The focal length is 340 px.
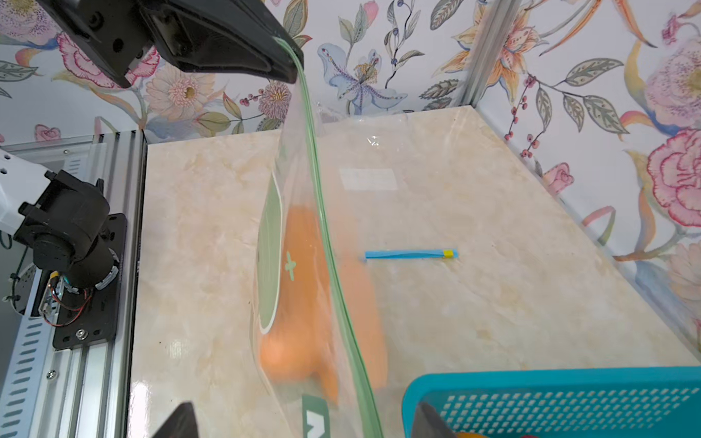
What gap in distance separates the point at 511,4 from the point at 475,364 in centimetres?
62.4

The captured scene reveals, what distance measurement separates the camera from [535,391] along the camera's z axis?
338 mm

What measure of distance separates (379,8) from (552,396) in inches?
24.47

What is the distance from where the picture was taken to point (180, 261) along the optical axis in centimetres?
47.9

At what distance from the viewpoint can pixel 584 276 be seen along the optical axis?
553mm

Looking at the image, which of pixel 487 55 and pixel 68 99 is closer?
pixel 68 99

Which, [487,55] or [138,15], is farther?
[487,55]

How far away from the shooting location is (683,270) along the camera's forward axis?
1.719 ft

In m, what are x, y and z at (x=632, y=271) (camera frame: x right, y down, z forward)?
(0.429, 0.078, 0.587)

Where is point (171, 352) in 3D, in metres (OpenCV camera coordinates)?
(-0.224, 0.155, 0.398)

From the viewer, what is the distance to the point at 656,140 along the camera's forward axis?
531 millimetres

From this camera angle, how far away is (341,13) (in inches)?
25.23

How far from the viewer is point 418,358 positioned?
438mm

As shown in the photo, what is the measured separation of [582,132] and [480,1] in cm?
30.3

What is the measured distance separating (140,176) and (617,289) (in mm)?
784

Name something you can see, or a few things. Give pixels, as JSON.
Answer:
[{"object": "green zipper", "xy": [327, 234]}]

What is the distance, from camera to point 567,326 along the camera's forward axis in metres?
0.50

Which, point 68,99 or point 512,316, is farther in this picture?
point 68,99
